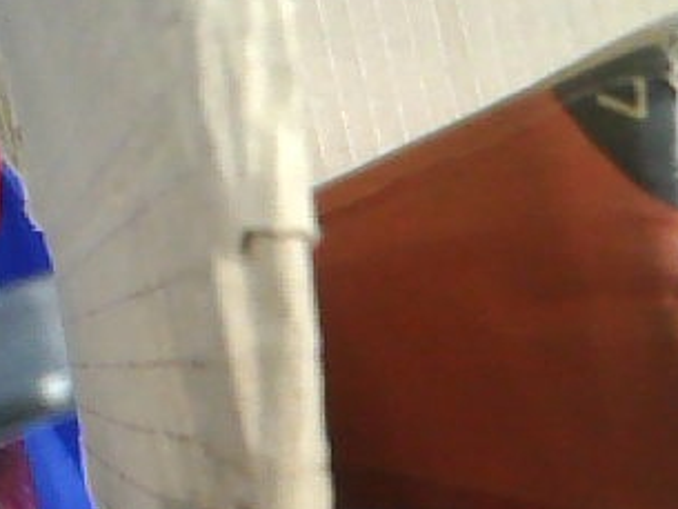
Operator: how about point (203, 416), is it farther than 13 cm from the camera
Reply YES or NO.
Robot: NO
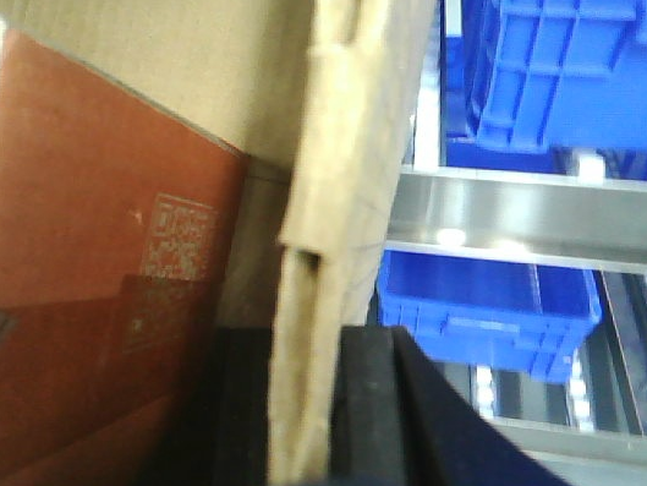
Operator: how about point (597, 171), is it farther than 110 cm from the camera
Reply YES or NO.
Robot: NO
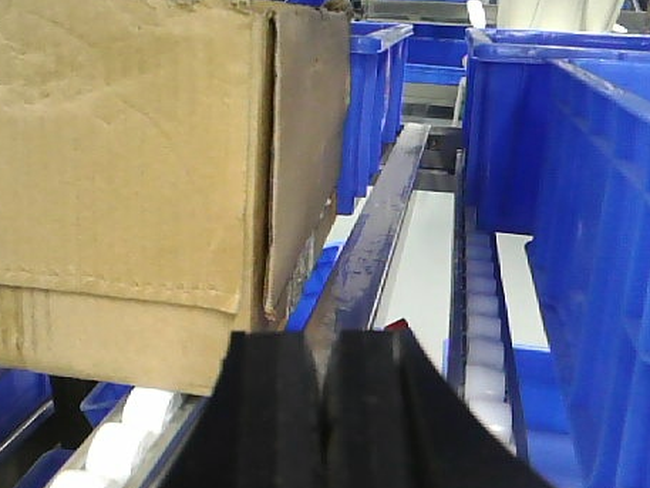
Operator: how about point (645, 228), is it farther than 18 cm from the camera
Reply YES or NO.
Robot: YES
